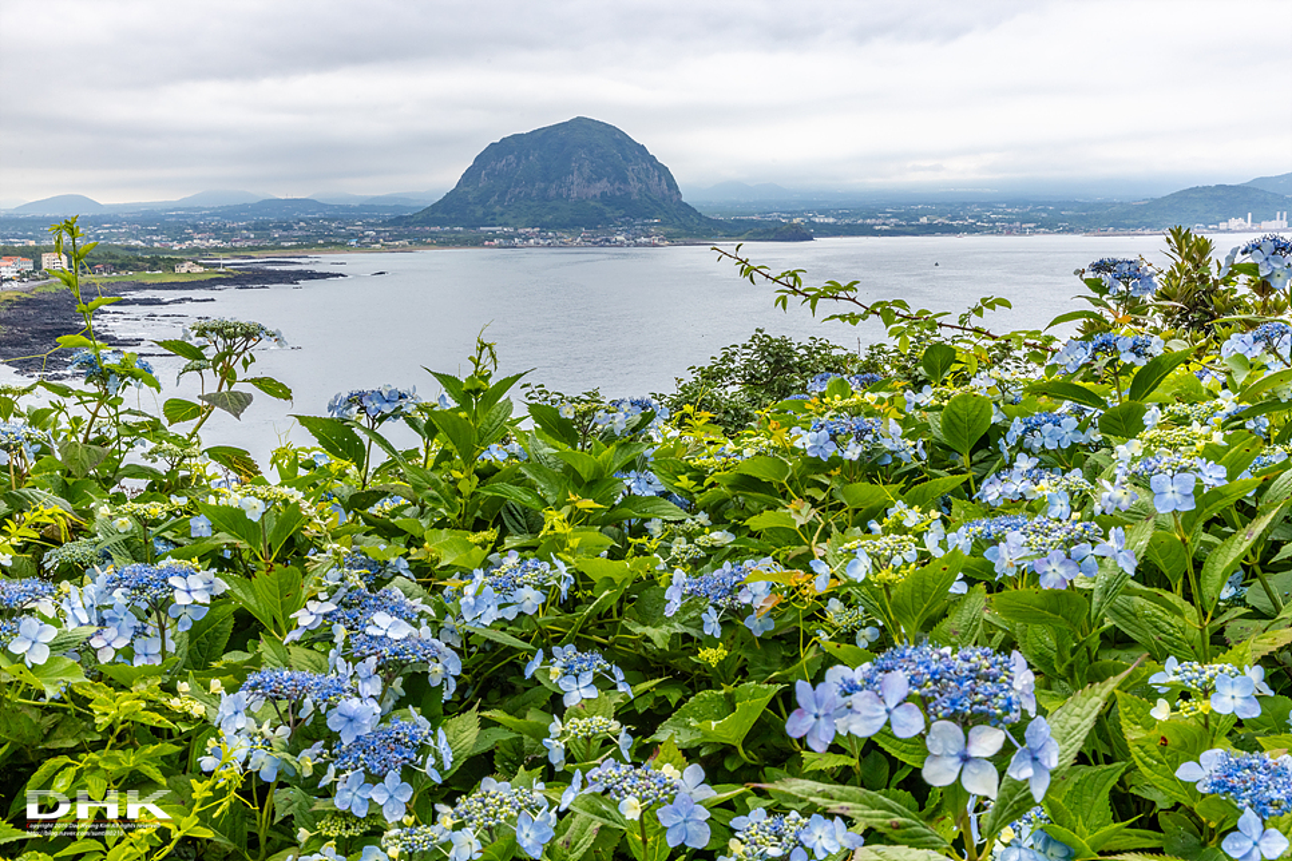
> How far apart are the green leaf seen at 1042,607 and the hydrangea flower cluster seen at 943,705 in real space, point to point? Use a full sentence.
The segment joining the green leaf seen at 1042,607 and the hydrangea flower cluster seen at 943,705 has a length of 271 millimetres.
> ok so the hydrangea flower cluster seen at 943,705 and the green leaf seen at 1042,607, which one is further away from the camera in this shot
Use a full sentence.
When the hydrangea flower cluster seen at 943,705 and the green leaf seen at 1042,607 are compared by camera distance, the farther is the green leaf.
